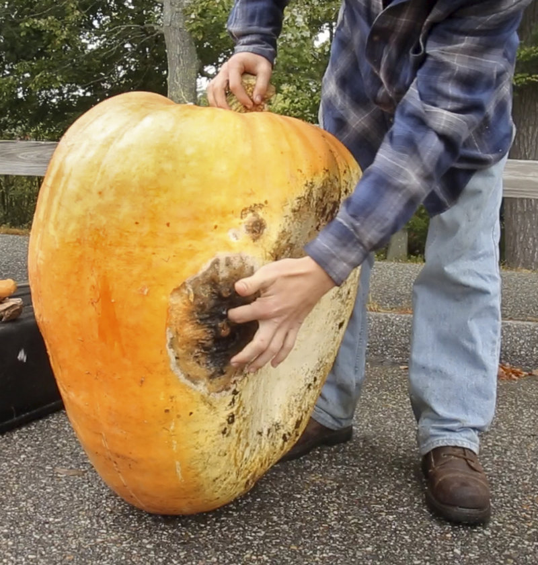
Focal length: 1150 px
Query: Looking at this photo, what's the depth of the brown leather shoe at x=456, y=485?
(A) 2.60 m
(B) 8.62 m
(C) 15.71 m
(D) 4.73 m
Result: A
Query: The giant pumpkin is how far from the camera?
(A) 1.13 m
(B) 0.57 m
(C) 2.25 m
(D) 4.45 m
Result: C
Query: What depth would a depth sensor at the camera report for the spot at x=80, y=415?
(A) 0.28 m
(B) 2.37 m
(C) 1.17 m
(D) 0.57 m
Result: B
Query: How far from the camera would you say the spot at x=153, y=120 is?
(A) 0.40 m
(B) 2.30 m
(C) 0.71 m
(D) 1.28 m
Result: B
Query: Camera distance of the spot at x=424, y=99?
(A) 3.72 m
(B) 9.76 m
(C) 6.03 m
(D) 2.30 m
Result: D
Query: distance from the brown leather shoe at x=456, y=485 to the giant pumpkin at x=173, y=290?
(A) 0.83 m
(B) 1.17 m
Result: A
